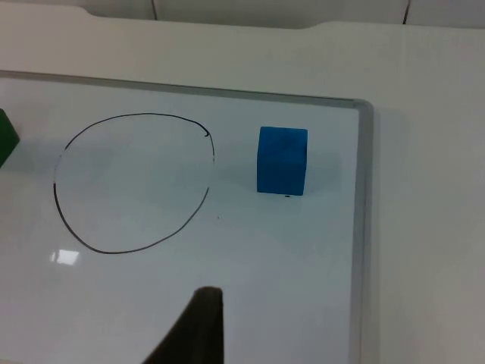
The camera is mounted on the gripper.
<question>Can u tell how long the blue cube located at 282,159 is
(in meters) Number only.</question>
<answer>0.068</answer>
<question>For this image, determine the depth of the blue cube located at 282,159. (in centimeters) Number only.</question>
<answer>44.4</answer>
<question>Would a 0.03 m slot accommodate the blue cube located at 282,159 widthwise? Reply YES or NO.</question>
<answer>NO</answer>
